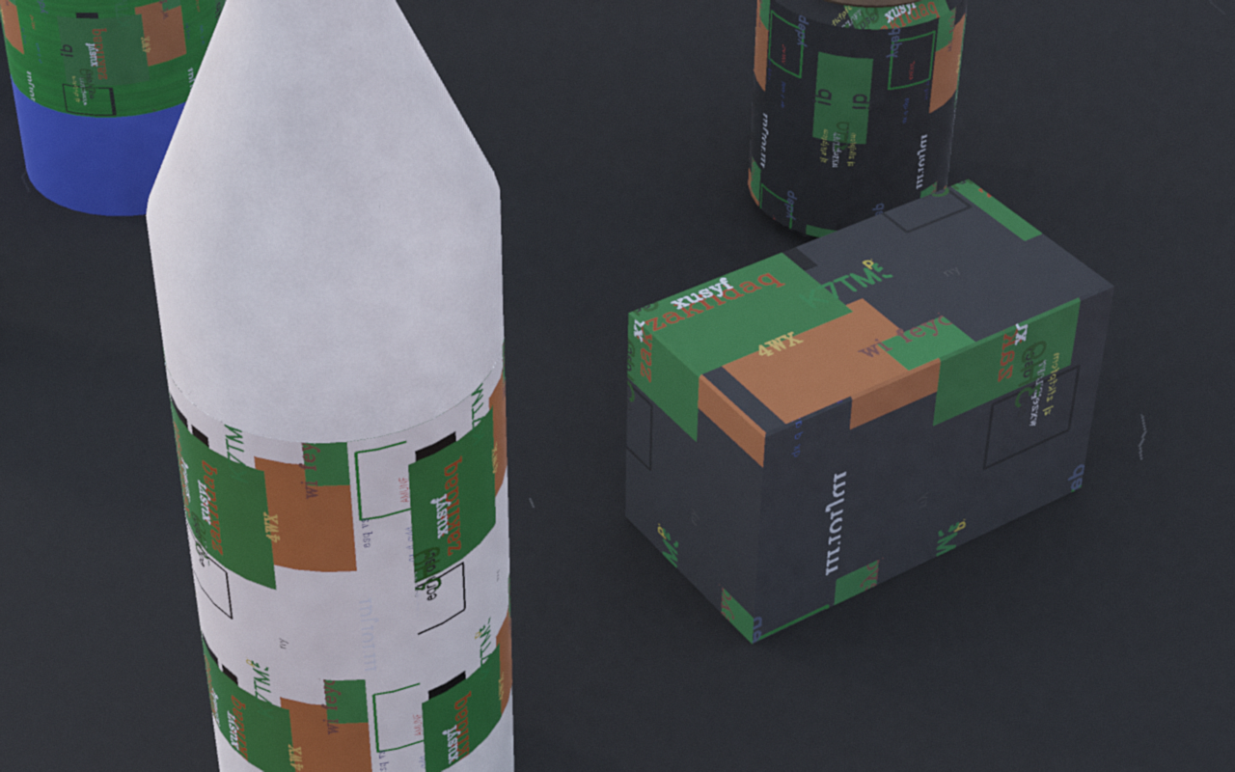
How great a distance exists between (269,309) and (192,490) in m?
0.071

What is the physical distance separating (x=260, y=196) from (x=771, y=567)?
229 mm

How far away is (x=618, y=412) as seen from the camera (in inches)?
30.47

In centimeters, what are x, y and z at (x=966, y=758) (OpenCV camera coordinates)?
(9.3, 9.9, 66.2)

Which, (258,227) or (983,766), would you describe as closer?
(258,227)

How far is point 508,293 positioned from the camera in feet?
2.696

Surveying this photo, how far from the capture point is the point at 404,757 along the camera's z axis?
593 millimetres

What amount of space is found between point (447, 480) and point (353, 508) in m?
0.022

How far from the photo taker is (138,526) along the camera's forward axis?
0.731 metres

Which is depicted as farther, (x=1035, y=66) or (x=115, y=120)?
(x=1035, y=66)

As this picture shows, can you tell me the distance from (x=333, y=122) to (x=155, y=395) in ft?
0.985

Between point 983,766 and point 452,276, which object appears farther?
point 983,766

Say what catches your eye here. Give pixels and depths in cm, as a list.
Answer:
- box [861, 404]: 66.2 cm

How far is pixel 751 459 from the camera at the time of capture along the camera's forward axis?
0.657 m

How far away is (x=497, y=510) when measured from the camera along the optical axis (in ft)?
1.890

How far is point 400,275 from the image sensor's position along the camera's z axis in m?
0.509

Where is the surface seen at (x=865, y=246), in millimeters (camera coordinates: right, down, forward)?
(71, -40, 712)

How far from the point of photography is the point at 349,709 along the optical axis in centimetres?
58.0
